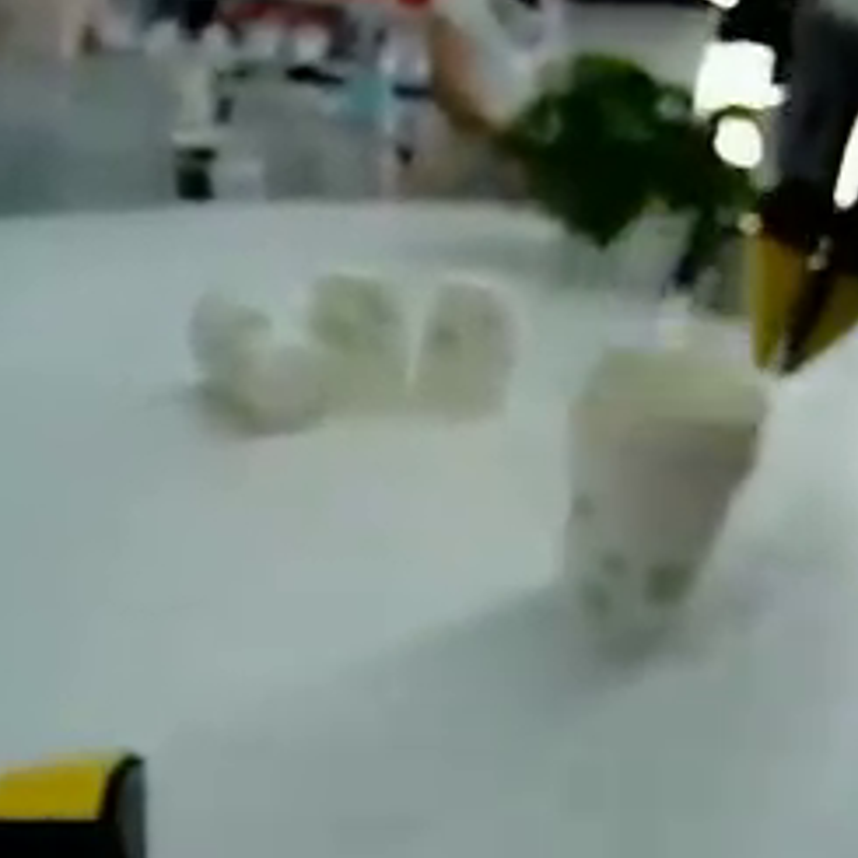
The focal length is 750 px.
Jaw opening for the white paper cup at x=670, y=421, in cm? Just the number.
6.1
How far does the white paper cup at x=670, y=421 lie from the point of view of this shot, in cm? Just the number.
24.1
